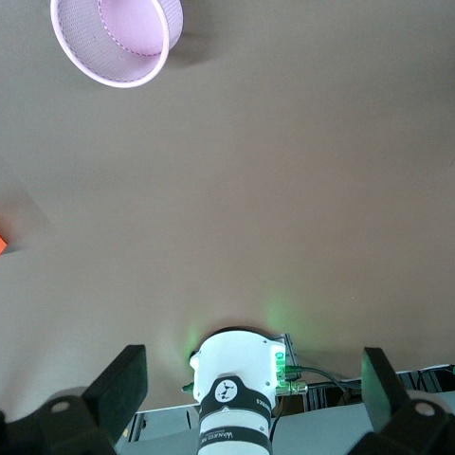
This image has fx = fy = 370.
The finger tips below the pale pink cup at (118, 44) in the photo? Yes
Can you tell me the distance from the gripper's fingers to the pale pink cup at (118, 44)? Roughly 14.3 inches
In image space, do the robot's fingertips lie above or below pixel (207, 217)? Below
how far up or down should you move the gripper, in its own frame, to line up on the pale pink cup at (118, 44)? 9.3 inches up
